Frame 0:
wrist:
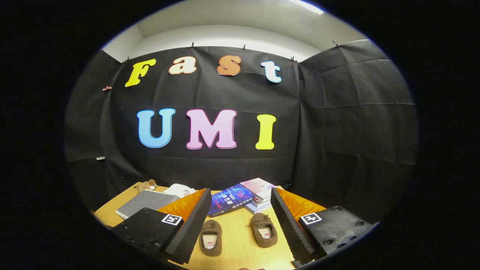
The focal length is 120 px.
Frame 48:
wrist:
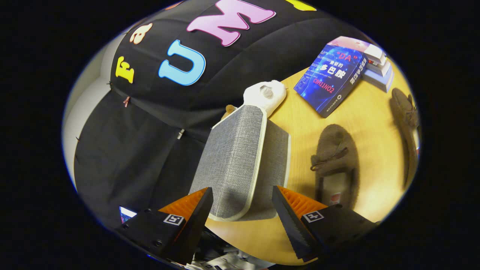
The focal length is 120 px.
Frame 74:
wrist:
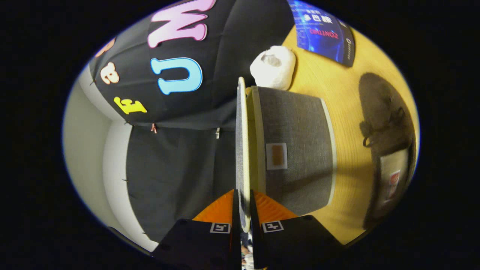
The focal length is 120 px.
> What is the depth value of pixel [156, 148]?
about 979 millimeters
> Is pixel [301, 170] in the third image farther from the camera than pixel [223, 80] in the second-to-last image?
nope
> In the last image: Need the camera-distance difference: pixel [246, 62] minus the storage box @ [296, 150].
about 327 millimeters
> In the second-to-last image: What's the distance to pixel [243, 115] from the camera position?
about 254 millimeters
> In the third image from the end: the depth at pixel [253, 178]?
about 937 millimeters
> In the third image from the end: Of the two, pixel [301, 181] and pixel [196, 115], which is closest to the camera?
pixel [196, 115]
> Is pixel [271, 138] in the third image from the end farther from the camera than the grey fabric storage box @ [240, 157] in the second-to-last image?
yep
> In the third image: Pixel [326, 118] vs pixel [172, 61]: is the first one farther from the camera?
nope
